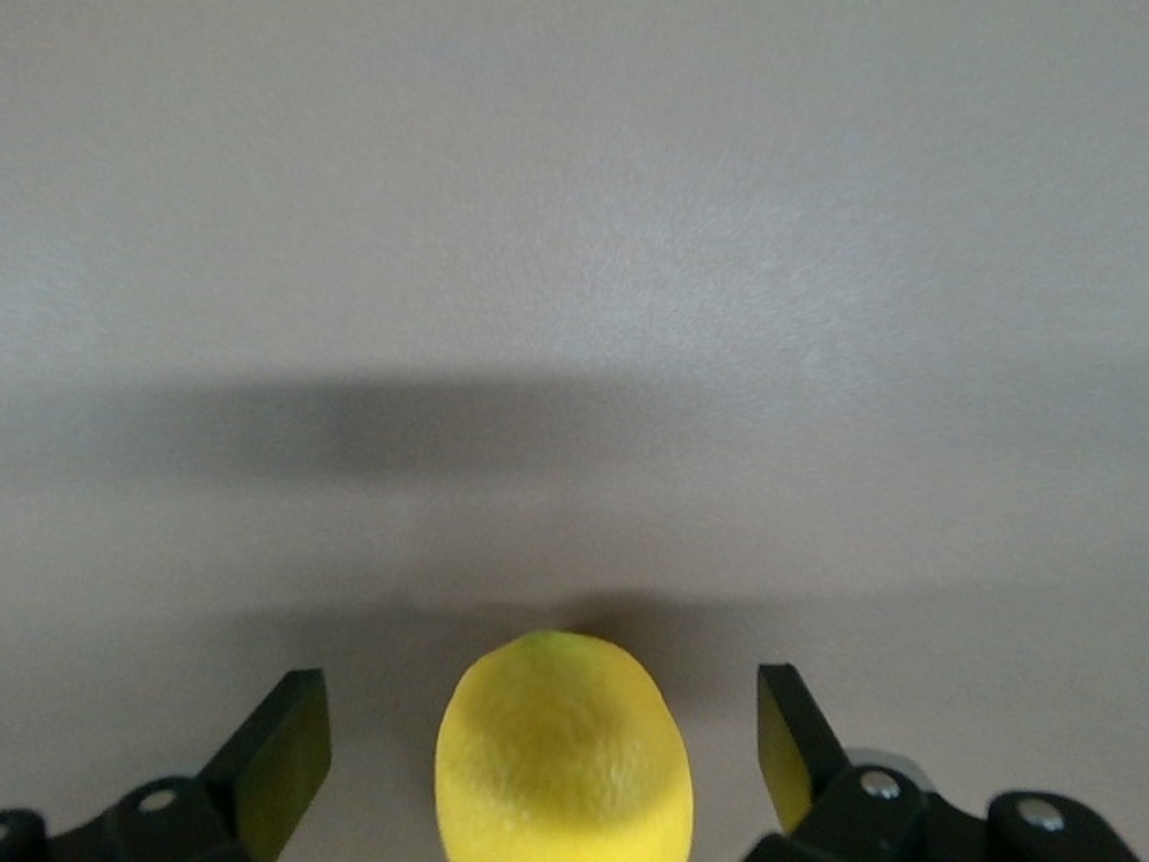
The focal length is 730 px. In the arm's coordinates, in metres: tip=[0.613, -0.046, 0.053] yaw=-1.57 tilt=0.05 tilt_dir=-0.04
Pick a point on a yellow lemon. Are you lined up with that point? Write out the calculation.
Yellow lemon: at (564, 758)
Spot straight below the gripper: (547, 655)
Offset right in the image ~ 0.004 m
Offset up in the image ~ -0.016 m
Image right, in the arm's axes = (cos(yaw), sin(yaw)) = (cos(-1.57), sin(-1.57)) = (0.001, -1.000)
Image up, in the arm's axes = (-sin(yaw), cos(yaw)) = (1.000, 0.001)
Move = offset right * image right + offset up * image up = 0.004 * (0.001, -1.000) + (-0.016) * (1.000, 0.001) = (-0.016, -0.004) m
New position = tip + move = (0.613, -0.046) + (-0.016, -0.004) = (0.597, -0.050) m
Distance to move = sqrt((-0.016)**2 + (-0.004)**2) = 0.016 m
Lined up (within 0.02 m)? 0.016 < 0.02, so yes
